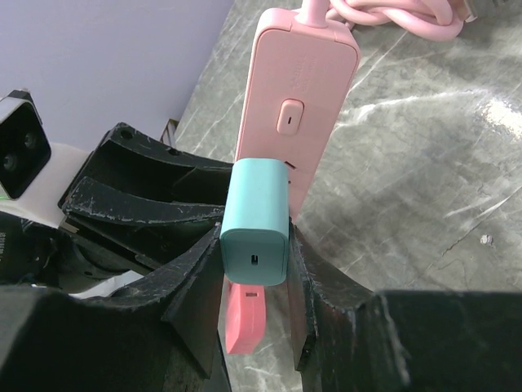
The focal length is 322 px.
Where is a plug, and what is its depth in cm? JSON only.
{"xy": [256, 219], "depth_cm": 12.3}
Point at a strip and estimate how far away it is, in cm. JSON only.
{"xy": [302, 89], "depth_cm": 13.9}
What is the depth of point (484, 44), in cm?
17.6
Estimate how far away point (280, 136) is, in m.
0.156
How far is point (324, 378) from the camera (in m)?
0.068
